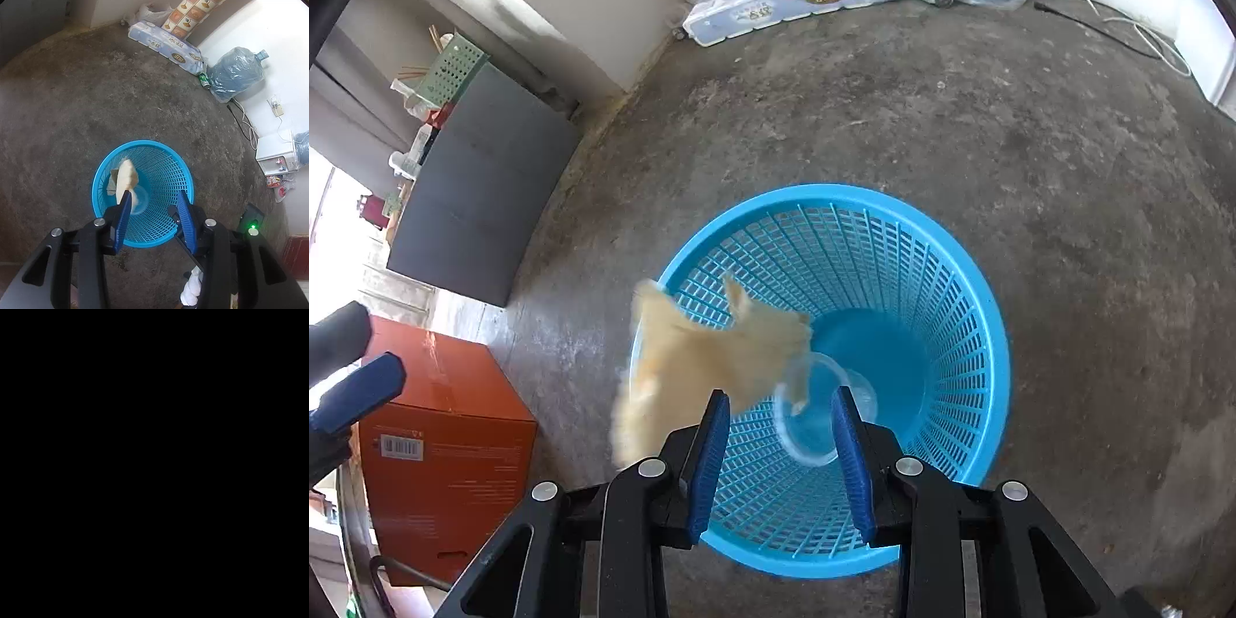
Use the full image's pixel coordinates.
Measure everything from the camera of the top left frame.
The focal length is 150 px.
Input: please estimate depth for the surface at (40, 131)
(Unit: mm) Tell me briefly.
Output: The distance between the lens and the surface at (40, 131) is 411 mm.
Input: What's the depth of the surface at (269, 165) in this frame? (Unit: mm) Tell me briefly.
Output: The surface at (269, 165) lies at roughly 957 mm from the camera.
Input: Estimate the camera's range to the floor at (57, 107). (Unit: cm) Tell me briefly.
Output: The floor at (57, 107) has a depth from the camera of 45.4 cm.
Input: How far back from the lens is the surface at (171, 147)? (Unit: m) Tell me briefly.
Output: Seen from the camera, the surface at (171, 147) lies at a depth of 0.645 m.
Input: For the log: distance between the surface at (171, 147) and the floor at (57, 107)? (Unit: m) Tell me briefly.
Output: The estimated distance from the floor at (57, 107) to the surface at (171, 147) is 0.513 m.
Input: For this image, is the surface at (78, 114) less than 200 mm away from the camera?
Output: no
